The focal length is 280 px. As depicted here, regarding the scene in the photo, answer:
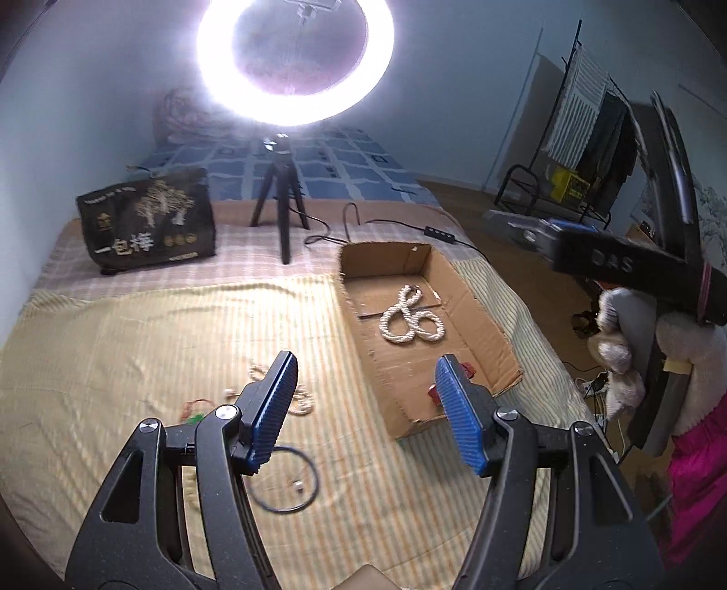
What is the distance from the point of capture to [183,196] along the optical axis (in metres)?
0.333

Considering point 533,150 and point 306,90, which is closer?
point 306,90

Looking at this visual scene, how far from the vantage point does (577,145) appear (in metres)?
1.429

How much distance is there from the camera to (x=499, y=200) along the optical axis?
6.350 feet

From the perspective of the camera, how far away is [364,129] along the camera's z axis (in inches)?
60.70

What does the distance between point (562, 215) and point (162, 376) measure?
3.029 m

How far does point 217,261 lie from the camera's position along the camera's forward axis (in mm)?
406

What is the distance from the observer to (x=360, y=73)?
30.6cm

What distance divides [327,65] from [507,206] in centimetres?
197.3

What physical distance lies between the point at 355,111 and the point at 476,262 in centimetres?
137.7

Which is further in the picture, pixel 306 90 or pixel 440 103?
pixel 440 103

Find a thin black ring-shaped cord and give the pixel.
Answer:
[316, 476]

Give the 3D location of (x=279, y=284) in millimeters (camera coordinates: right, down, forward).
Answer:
(-121, -4, 386)

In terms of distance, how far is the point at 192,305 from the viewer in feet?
1.082

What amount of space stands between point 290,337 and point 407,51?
68.24 inches

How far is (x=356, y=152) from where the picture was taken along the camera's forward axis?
1.039 metres

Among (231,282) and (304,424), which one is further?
(231,282)

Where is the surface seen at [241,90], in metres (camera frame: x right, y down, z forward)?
(-0.162, -0.258, 0.275)
